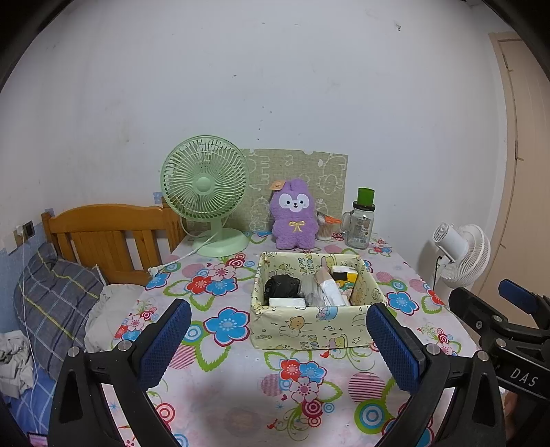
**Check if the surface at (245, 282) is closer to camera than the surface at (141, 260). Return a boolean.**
true

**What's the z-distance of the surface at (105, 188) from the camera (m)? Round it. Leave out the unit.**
0.63

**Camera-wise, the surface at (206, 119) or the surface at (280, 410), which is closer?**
surface at (280, 410)

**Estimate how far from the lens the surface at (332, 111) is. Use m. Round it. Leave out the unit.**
0.59

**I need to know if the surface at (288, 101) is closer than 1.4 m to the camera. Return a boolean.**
true

